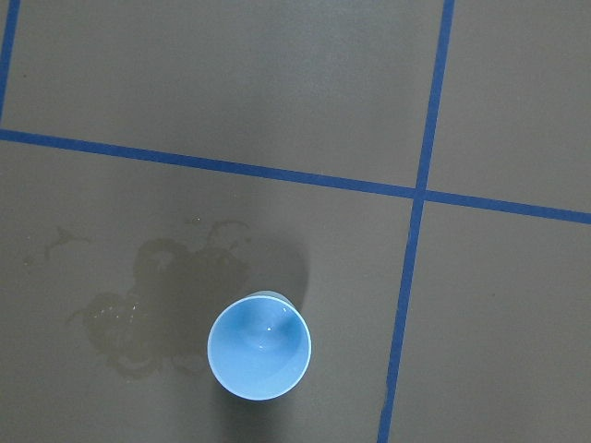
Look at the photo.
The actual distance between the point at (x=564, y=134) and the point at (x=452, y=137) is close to 10.5 centimeters.
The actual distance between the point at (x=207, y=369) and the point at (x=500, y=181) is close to 32.5 centimeters.
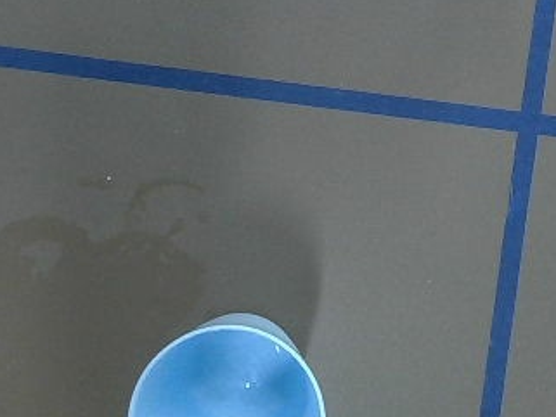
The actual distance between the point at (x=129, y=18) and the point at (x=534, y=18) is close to 19.6 centimeters.
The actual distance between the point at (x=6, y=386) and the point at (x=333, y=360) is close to 16.0 centimeters.
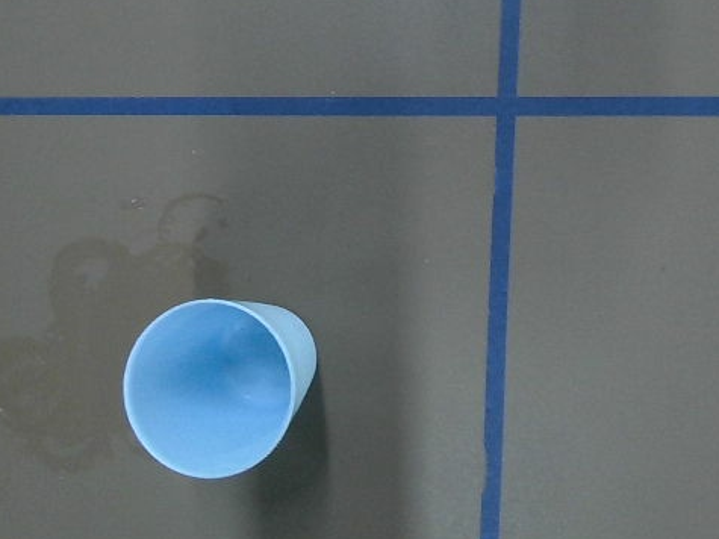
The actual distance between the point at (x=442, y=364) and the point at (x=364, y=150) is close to 12.1 centimeters.
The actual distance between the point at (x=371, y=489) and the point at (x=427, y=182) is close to 16.8 centimeters.
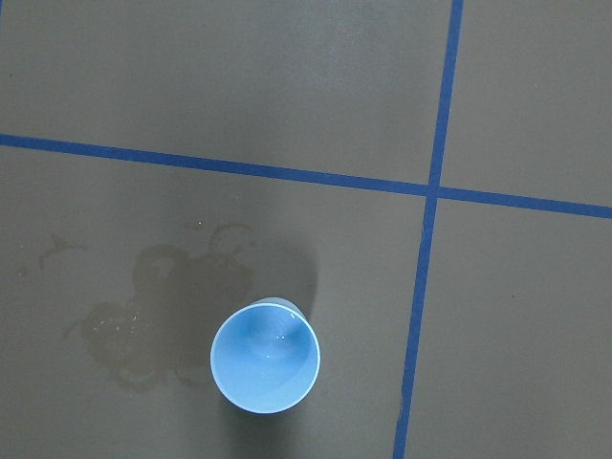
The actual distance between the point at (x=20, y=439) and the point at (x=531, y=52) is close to 56.6 centimeters.
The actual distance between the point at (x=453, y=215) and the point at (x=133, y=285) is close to 28.8 centimeters.
